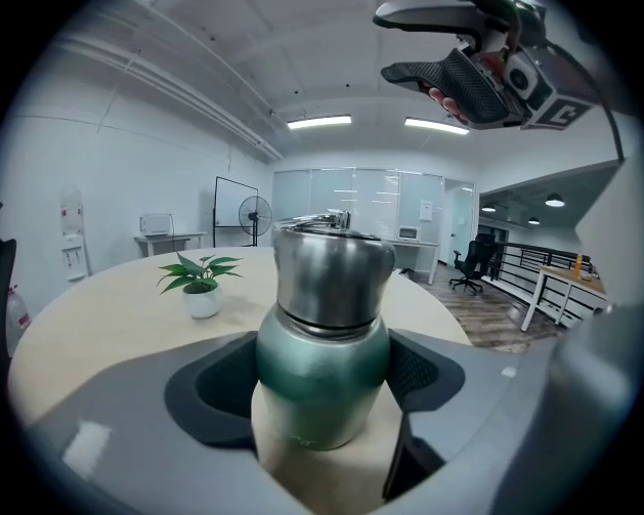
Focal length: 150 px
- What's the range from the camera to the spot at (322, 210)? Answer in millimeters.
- 3646 millimeters.
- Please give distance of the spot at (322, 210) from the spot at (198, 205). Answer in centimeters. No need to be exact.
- 260 centimeters.
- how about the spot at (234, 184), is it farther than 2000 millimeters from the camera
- Yes.
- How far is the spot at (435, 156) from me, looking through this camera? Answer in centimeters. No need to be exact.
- 276 centimeters.
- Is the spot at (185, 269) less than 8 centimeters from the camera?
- No.
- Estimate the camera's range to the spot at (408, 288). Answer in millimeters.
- 360 millimeters.
